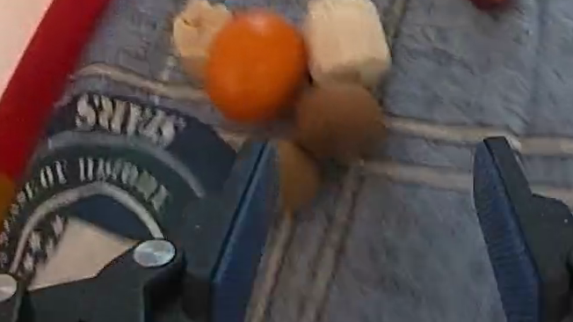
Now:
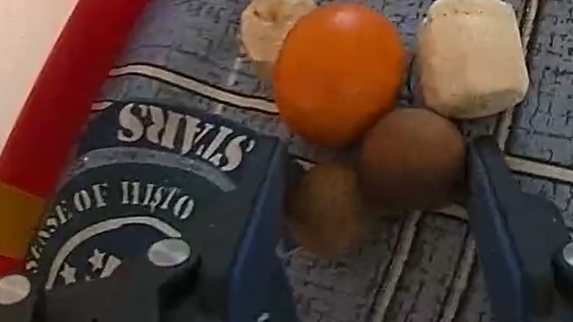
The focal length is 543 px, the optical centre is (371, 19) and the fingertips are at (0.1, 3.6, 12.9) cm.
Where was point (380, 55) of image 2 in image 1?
[287, 52]
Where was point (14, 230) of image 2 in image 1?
out of view
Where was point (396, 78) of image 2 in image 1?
[300, 68]
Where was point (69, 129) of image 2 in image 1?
[35, 124]
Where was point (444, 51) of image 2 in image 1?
[322, 40]
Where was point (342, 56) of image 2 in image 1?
[257, 54]
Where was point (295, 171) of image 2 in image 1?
[222, 146]
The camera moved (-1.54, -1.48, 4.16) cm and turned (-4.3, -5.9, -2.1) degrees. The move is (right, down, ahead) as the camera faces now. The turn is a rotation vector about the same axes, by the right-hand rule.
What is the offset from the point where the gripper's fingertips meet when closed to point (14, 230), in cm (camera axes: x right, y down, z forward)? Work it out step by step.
Same point in image 1: out of view, so can't triangulate
Depth by eye ~ 13.8 cm
Right of the camera ~ -11.6 cm
Down from the camera ~ 6.8 cm
From the fingertips = (right, down, depth) - fingertips = (-11.6, 6.8, 13.8) - (0.1, 3.6, 12.9) = (-11.7, 3.2, 0.9) cm
Would the fingertips close on that exact spot? no
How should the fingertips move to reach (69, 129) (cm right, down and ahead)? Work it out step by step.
Same point in image 1: (35, 124)
Lens distortion: large, but it has little effect on this depth
Corrected for the turn = (35, 124) rotated by (4.3, 5.9, 2.1) degrees = (108, 67)
Parallax in y = 67 - 129 = -62 px
Pixels from centre = 67 - 19 = 48 px
Depth = (focal length * move down - pixels from centre * move ahead) / parallax = (543 * (-1.48) - 48 * 4.16) / (-62) = (-803.64 - 199.68) / (-62) = -1003.32 / (-62) = 16.2 cm
Right of the camera ~ -10.4 cm
Down from the camera ~ 3.8 cm
From the fingertips = (right, down, depth) - fingertips = (-10.4, 3.8, 16.2) - (0.1, 3.6, 12.9) = (-10.5, 0.2, 3.3) cm
Would the fingertips close on that exact spot? no
